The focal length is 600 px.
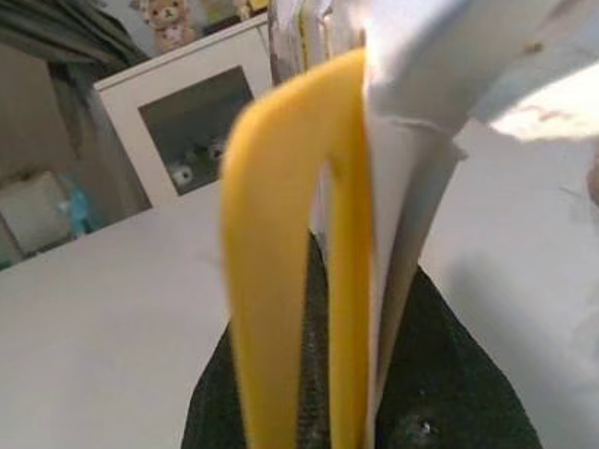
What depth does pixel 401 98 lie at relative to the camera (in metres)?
0.06

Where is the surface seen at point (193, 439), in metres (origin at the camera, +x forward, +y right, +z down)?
(0.067, -0.012, 0.024)

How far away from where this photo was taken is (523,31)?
5.3cm

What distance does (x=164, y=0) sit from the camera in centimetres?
134.5

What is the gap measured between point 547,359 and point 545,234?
0.375 feet

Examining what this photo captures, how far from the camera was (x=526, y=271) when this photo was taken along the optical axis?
34.0cm

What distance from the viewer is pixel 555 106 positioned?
0.05 metres

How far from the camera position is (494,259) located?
36.3cm

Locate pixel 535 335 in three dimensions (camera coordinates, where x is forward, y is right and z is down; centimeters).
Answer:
(29.2, 11.4, 5.4)

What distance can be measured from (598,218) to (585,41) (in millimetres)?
347

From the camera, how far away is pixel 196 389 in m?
0.07

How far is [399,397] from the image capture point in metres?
0.07

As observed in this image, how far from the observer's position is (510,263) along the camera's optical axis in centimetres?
35.4

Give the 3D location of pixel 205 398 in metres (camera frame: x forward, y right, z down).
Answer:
(0.070, -0.011, 0.021)

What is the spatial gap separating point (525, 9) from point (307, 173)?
2.5 cm
